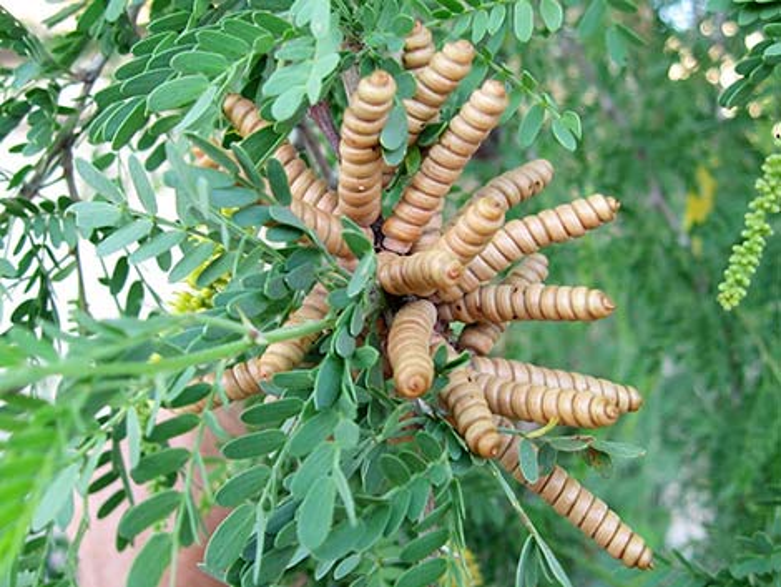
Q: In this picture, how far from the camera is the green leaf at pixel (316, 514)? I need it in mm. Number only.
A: 327
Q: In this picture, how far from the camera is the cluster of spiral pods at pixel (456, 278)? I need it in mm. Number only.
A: 345
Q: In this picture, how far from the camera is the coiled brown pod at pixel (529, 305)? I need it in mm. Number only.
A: 369
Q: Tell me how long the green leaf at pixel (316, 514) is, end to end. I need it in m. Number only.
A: 0.015
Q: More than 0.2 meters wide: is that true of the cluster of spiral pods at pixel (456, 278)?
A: Nope
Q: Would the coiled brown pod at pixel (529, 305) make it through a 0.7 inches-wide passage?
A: Yep
